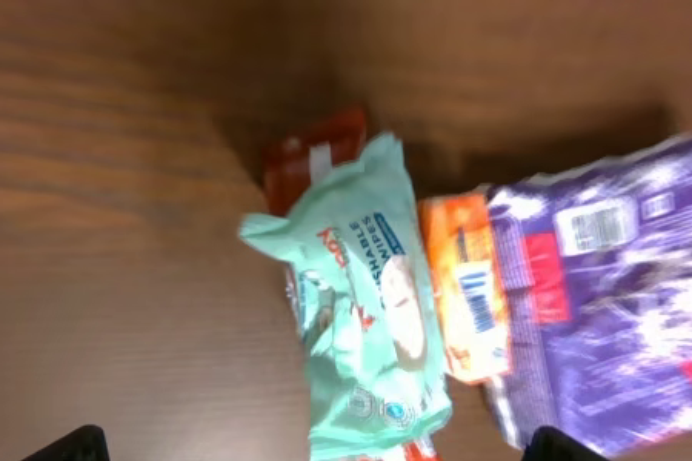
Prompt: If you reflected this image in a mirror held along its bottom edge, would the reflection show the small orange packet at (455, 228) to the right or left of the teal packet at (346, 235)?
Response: Right.

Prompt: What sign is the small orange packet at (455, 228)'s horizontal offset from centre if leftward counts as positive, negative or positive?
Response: Negative.

